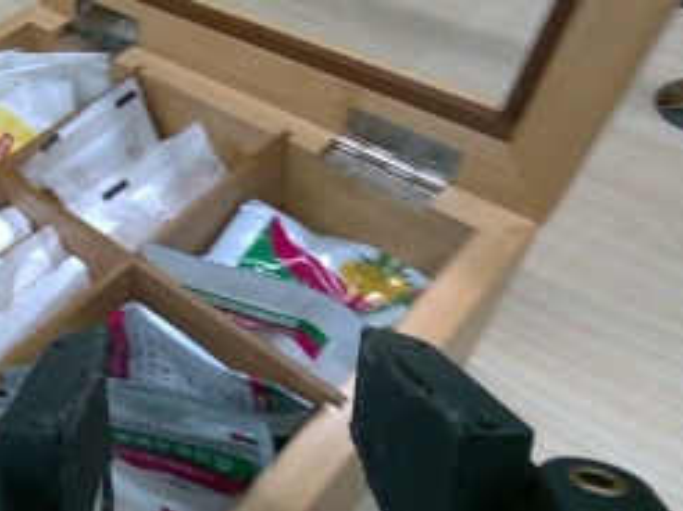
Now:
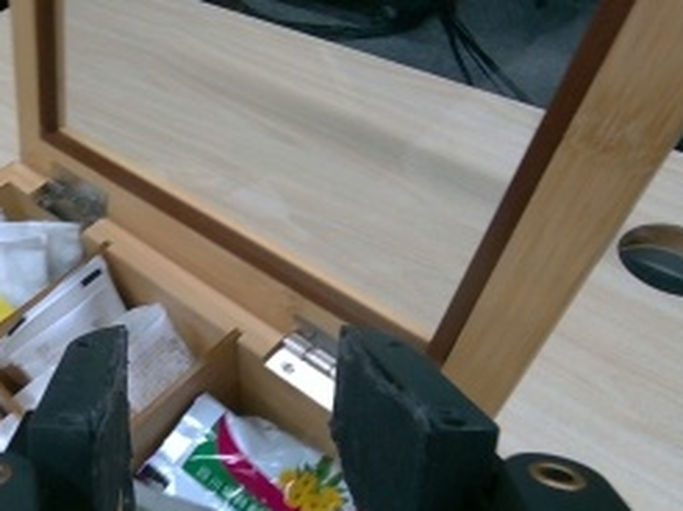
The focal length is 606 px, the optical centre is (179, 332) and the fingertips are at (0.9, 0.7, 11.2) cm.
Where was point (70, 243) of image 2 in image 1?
[99, 74]
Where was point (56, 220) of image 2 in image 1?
[85, 49]
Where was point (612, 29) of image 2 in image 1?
out of view
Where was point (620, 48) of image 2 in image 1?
out of view
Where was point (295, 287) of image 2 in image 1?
[350, 76]
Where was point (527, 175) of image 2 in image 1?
out of view
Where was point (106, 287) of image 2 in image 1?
[140, 113]
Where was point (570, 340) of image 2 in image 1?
[610, 183]
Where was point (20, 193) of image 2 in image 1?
[43, 30]
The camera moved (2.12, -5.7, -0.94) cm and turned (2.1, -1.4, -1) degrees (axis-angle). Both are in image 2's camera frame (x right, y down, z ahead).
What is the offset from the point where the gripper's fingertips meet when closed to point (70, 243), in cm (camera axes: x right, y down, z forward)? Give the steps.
Match in image 1: (99, 74)
Lens distortion: small
Without the rotation = (99, 74) rotated by (-2.1, 1.4, 1) degrees = (119, 99)
Parallax in y = 99 - 243 = -144 px
Pixels from centre = 99 - 332 = -233 px
Depth = (focal length * move down - pixels from centre * move ahead) / parallax = (606 * (-5.7) - (-233) * (-0.94)) / (-144) = (-3454.2 - 219.02) / (-144) = -3673.22 / (-144) = 25.5 cm
Right of the camera = (x - centre x) * depth / focal length = (70 - 179) * 25.5 / 606 = -4.6 cm
Down from the camera = (y - centre y) * depth / focal length = (243 - 332) * 25.5 / 606 = -3.7 cm
From the fingertips = (right, down, depth) - fingertips = (-4.6, -3.7, 25.5) - (0.9, 0.7, 11.2) = (-5.5, -4.4, 14.3) cm
Between the fingers? no
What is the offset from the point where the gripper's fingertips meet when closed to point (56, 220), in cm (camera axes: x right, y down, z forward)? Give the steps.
Match in image 1: (85, 49)
Lens distortion: small
Without the rotation = (85, 49) rotated by (-2.1, 1.4, 1) degrees = (106, 75)
Parallax in y = 75 - 220 = -145 px
Pixels from centre = 75 - 332 = -257 px
Depth = (focal length * move down - pixels from centre * move ahead) / parallax = (606 * (-5.7) - (-257) * (-0.94)) / (-145) = (-3454.2 - 241.58) / (-145) = -3695.78 / (-145) = 25.5 cm
Right of the camera = (x - centre x) * depth / focal length = (56 - 179) * 25.5 / 606 = -5.2 cm
Down from the camera = (y - centre y) * depth / focal length = (220 - 332) * 25.5 / 606 = -4.7 cm
From the fingertips = (right, down, depth) - fingertips = (-5.2, -4.7, 25.5) - (0.9, 0.7, 11.2) = (-6.1, -5.4, 14.3) cm
Between the fingers? no
